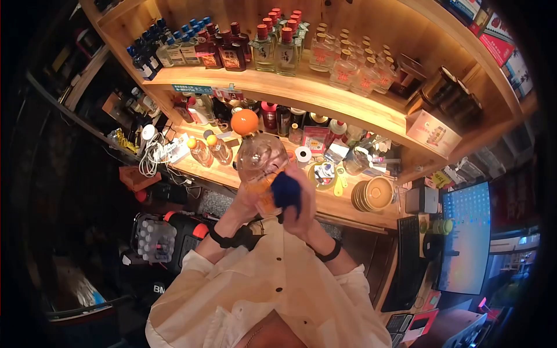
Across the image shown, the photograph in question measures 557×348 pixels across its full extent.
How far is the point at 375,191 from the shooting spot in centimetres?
62.9

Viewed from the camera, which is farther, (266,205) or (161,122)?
(161,122)

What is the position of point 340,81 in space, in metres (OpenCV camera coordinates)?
(0.181, -0.259, 0.427)

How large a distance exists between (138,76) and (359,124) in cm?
82.1

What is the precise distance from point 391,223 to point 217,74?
0.97 meters

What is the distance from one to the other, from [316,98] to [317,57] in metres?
0.14

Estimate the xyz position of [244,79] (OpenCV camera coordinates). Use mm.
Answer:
(-97, -284, 473)

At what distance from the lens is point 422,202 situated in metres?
0.61

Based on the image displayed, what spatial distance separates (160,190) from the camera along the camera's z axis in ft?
3.52

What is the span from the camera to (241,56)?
425mm

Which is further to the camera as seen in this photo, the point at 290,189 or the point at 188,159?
the point at 188,159

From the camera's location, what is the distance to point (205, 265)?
36.5cm

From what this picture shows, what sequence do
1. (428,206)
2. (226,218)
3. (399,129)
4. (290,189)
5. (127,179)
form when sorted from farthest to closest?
(127,179) > (428,206) > (399,129) > (226,218) > (290,189)

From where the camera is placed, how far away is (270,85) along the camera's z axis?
46.4 cm

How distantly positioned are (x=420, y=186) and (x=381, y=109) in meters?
0.49

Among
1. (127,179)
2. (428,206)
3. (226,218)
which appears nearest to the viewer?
(226,218)

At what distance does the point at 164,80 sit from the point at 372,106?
0.72 metres

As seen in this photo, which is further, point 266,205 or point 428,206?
point 428,206

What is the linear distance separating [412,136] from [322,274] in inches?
18.13

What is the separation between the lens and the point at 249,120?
0.891ft

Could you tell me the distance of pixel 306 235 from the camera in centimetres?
35.9

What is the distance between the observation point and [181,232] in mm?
830

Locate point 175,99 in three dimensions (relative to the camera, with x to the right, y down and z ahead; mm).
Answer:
(-507, -374, 733)
